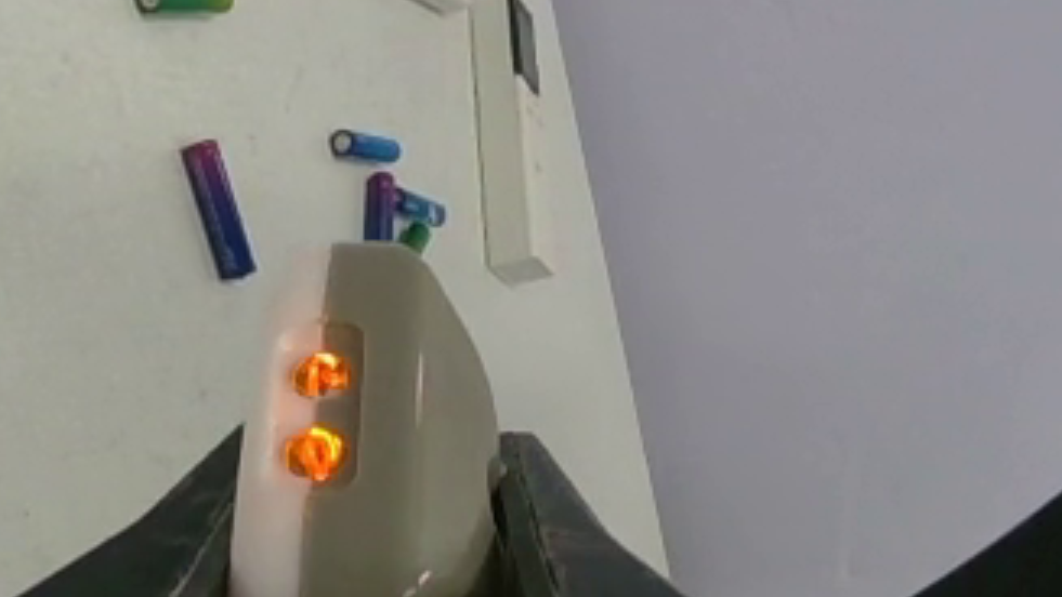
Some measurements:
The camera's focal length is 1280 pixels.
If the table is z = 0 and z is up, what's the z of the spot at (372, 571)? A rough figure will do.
16 cm.
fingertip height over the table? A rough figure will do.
14 cm.
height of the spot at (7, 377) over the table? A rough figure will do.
0 cm.
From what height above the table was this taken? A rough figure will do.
21 cm.
